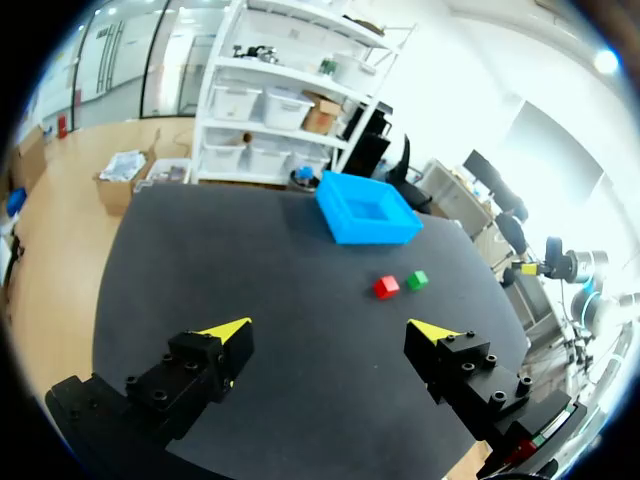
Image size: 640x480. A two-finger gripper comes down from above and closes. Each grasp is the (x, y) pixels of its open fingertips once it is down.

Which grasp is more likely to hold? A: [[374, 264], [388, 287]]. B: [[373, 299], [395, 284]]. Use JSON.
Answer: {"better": "B", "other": "finger_hits_object"}

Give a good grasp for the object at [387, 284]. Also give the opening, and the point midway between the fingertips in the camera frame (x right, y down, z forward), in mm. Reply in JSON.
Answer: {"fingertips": [[378, 276], [390, 303]], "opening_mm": 60, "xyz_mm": [103, 84, 381]}

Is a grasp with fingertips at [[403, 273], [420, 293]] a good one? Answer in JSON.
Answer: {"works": true}

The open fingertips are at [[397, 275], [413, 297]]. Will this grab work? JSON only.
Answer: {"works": false, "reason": "misses"}

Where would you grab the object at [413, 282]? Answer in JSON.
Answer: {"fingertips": [[404, 272], [425, 291]]}

